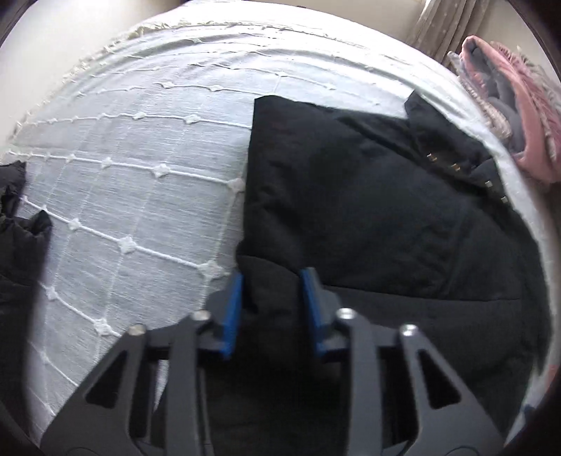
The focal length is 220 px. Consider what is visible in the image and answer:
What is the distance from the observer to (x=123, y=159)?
170 mm

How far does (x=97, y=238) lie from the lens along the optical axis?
0.135 metres

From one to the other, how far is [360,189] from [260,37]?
425 mm

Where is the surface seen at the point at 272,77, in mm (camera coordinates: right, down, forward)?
(-2, -199, 247)

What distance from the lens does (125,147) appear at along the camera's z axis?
176mm

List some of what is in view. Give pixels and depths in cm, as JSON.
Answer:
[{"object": "black coat", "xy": [350, 196], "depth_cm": 15.0}, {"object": "bed", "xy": [122, 158], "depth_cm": 17.1}]

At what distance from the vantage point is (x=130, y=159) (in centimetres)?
17.1

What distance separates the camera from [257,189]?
13.9cm

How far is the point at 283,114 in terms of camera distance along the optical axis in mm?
170

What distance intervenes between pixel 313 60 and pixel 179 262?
1.206 feet

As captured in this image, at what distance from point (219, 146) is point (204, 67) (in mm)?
186

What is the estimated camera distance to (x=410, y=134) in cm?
19.0

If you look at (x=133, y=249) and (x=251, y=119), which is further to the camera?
(x=251, y=119)

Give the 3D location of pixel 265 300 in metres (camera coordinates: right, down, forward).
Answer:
(-0.004, 0.041, 0.107)

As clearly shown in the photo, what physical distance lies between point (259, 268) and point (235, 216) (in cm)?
5.2

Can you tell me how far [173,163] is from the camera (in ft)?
0.566

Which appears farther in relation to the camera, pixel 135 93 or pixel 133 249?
pixel 135 93

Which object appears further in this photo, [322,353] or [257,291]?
[257,291]
